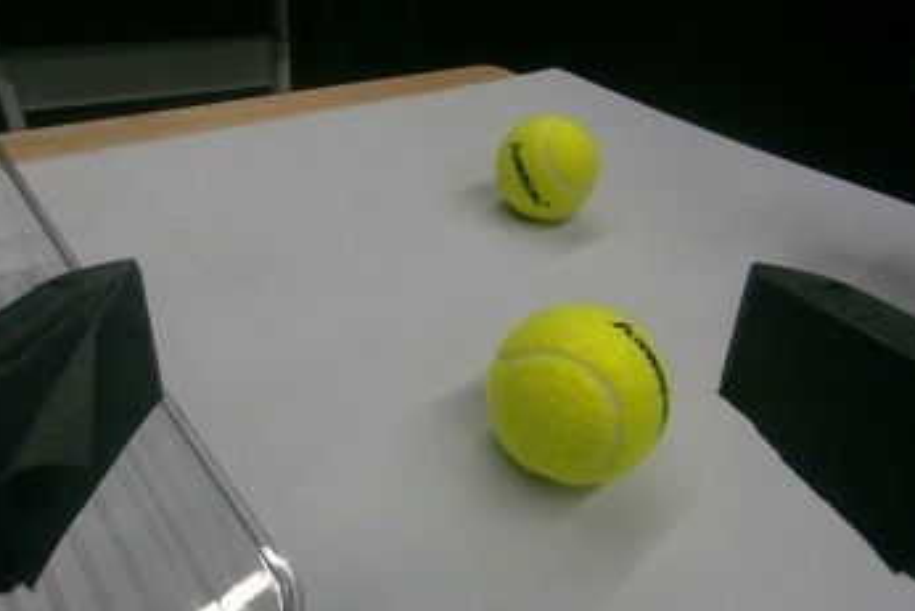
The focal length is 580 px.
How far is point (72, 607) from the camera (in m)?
0.167
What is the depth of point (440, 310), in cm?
30.1
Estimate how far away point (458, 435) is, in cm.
23.7
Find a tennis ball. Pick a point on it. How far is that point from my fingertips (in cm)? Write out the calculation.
Where the fingertips would meet: pixel (438, 293), depth: about 10.8 cm
Tennis ball: pixel (577, 376), depth: about 19.0 cm
Forward = object depth - fingertip depth = 19.0 - 10.8 = 8.2 cm
Right of the fingertips: about 5.0 cm
Down from the fingertips: about 2.4 cm
Distance = sqrt(forward^2 + right^2 + down^2) = sqrt(8.2^2 + 5.0^2 + 2.4^2) = 9.9 cm
